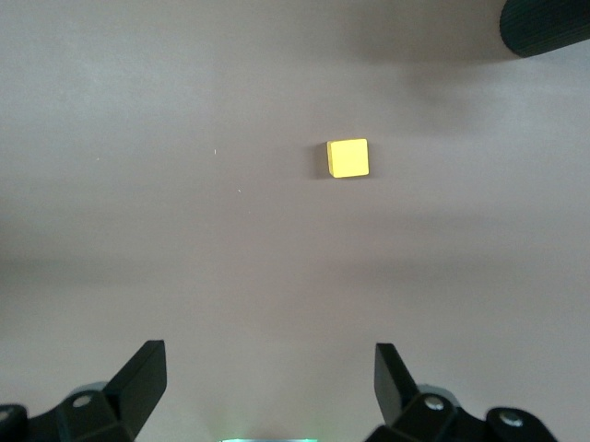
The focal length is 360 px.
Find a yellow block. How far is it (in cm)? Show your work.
Position in the image: (347, 154)
Edges: (328, 160), (367, 156)
Apparent span = sqrt((367 - 328)^2 + (160 - 156)^2) = 39 px
True span: about 5.4 cm
Distance from the camera = focal length * true span / apparent span = 360 * 5.4 / 39 = 49.8 cm
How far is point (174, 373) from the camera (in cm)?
62.1
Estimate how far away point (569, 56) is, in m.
0.52
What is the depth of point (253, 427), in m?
0.65
